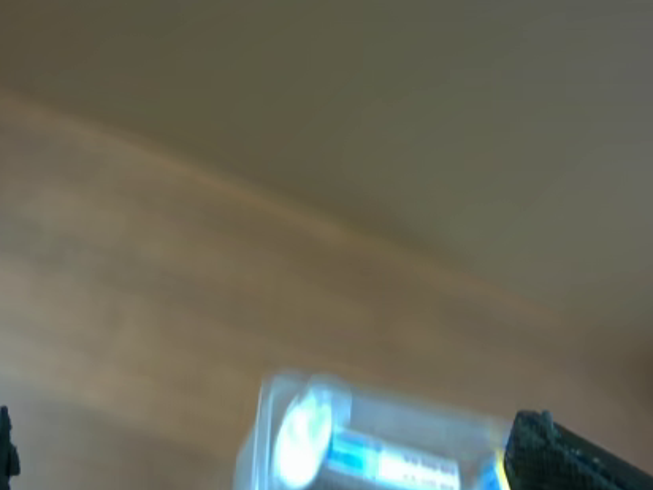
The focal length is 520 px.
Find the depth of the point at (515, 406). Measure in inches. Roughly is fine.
Approximately 24in.

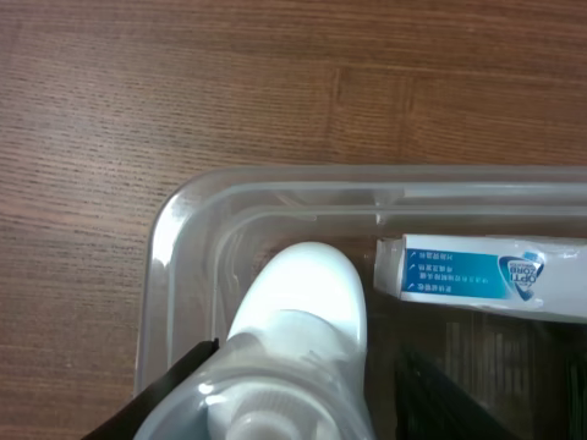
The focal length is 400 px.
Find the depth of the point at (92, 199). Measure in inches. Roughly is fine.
Approximately 8in.

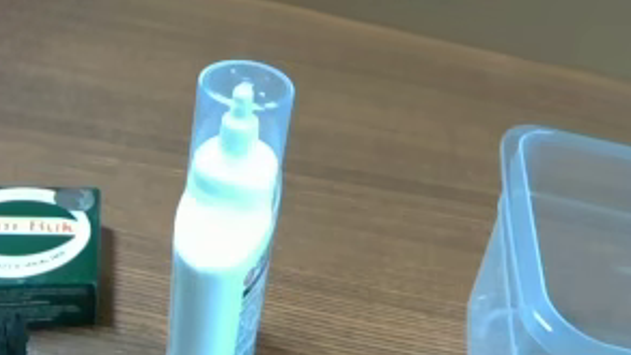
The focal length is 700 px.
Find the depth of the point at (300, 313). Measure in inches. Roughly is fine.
Approximately 13in.

